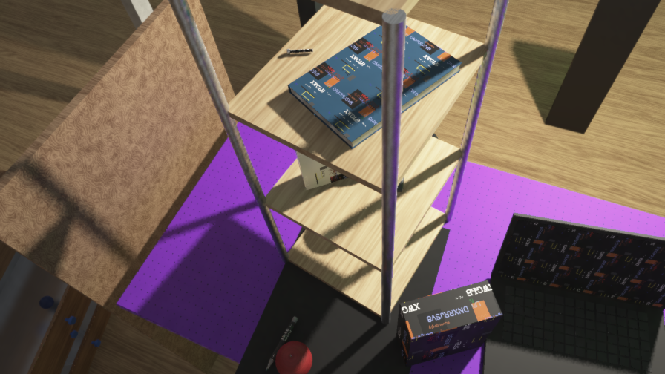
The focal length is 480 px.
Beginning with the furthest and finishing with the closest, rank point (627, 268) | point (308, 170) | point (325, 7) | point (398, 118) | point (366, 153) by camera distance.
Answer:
point (627, 268), point (308, 170), point (325, 7), point (366, 153), point (398, 118)

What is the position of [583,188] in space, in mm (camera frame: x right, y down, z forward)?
(1092, 8, 2080)

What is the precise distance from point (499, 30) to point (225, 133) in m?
0.928

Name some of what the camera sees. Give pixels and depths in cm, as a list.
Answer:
- laptop (577, 300): 95.2 cm
- book (358, 83): 62.6 cm
- box (446, 323): 76.2 cm
- pen (283, 340): 96.2 cm

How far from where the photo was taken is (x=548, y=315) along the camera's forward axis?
942mm

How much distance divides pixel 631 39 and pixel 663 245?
127.6cm

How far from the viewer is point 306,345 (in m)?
0.963

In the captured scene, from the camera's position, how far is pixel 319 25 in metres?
0.716

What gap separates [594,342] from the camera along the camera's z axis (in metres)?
0.908

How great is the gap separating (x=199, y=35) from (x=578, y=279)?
817 mm

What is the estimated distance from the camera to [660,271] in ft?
2.803

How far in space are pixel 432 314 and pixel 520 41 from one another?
2.240 m

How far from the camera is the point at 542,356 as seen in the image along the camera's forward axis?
90.4cm

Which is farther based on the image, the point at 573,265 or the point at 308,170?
the point at 573,265

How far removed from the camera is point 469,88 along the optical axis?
243.9 centimetres

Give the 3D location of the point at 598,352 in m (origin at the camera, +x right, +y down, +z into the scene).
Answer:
(0.499, 0.311, 0.898)

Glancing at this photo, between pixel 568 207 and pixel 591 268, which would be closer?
pixel 591 268

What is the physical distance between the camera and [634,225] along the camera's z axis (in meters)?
1.039
